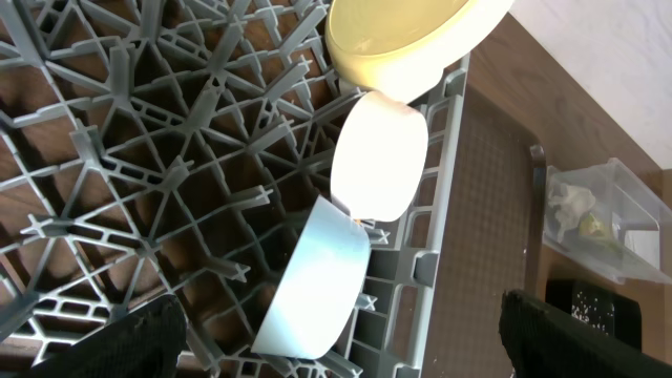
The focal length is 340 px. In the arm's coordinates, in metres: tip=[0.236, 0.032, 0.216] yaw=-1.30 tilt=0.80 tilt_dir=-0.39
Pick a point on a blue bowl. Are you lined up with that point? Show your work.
Blue bowl: at (315, 278)
Where the gripper would land, going straight down: (191, 260)
Error right in the picture ≈ 0.048 m
Error up in the picture ≈ -0.004 m
Picture right, in the arm's axes = (cos(yaw), sin(yaw)) = (cos(-1.30), sin(-1.30)) = (0.267, -0.964)
Picture up, in the arm's axes = (-sin(yaw), cos(yaw)) = (0.964, 0.267)
Move = error right × picture right + error up × picture up = 0.048 × (0.267, -0.964) + (-0.004) × (0.964, 0.267) = (0.009, -0.047) m
Target = tip + move = (0.236, 0.032) + (0.009, -0.047) = (0.245, -0.015) m
Distance to move = √(0.009² + (-0.047)²) = 0.048 m
Lined up (within 0.02 m)? 0.048 ≥ 0.02, so no
